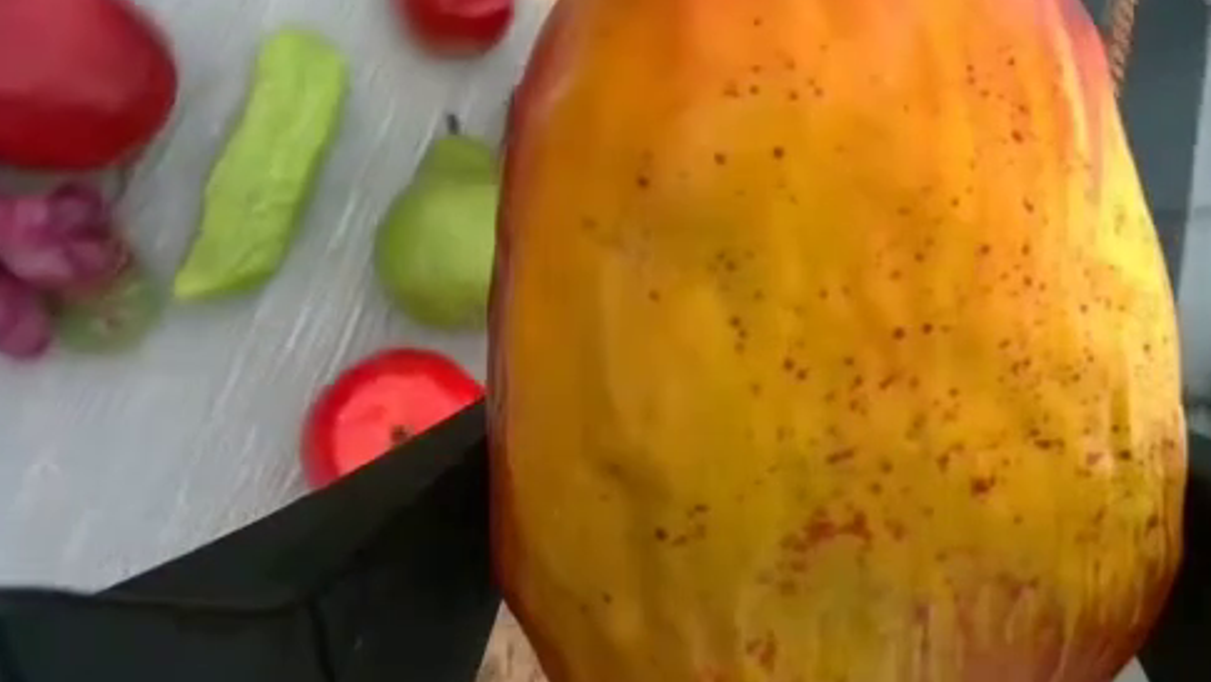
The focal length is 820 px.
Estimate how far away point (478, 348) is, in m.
0.40
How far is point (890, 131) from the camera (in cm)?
6.8
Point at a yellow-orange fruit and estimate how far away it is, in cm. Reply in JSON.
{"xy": [835, 301], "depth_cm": 6.7}
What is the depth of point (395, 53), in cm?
40.7
